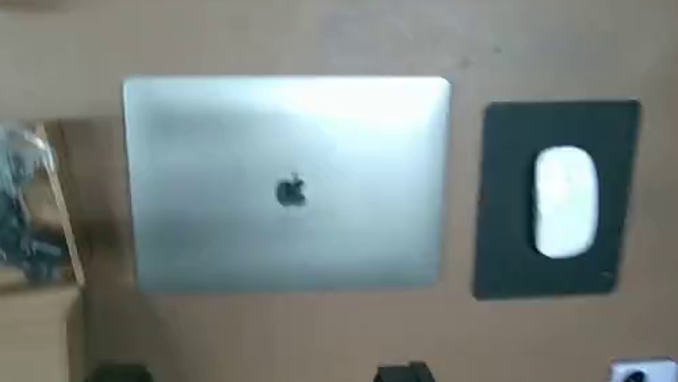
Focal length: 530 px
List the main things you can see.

laptop, mouse, dark mouse pad, open box

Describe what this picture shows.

A closed silver laptop lies on a brown surface beside a white mouse on a dark mat, with part of an open box at the left edge.

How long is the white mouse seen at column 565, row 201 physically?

11.3 cm

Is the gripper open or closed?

The gripper looks open, with two dark tips set apart at the bottom edge.

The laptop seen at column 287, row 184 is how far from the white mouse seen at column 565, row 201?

27.5 cm

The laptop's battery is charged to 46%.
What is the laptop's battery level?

46%

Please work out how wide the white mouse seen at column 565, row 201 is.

6.2 cm

